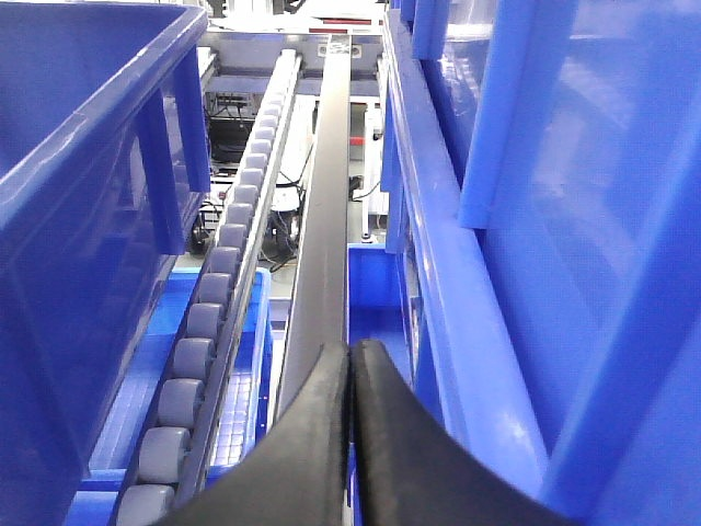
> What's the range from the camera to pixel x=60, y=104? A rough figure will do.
About 19 inches
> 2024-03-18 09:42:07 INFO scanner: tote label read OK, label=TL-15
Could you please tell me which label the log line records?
The log line records the label TL-15.
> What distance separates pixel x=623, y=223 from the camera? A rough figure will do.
About 5 inches
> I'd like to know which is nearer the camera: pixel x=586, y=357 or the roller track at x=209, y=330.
Pixel x=586, y=357
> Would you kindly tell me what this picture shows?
It shows a close view between blue plastic bins, with a track of grey rollers and a flat metal rail running away from the camera, and dark gripper fingers at the bottom.
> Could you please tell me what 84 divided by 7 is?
It is 12.
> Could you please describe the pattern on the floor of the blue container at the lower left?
It has a grid-like pattern of small squares.
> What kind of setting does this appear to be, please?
It appears to be an indoor storage rack or workspace, with equipment and cables in the background.
